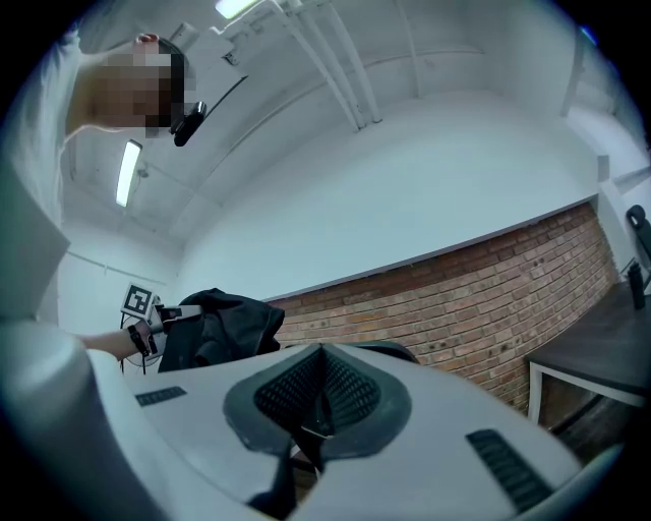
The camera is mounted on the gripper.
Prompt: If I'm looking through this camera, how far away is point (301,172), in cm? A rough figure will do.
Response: Around 133 cm

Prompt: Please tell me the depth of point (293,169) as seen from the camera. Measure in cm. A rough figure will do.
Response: Around 142 cm

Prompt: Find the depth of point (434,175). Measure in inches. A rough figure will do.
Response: Around 30 in

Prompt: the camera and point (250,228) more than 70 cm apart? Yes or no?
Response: Yes

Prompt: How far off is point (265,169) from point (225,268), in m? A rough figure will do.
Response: Around 1.32 m

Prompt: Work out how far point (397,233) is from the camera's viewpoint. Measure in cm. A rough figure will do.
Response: Around 78 cm

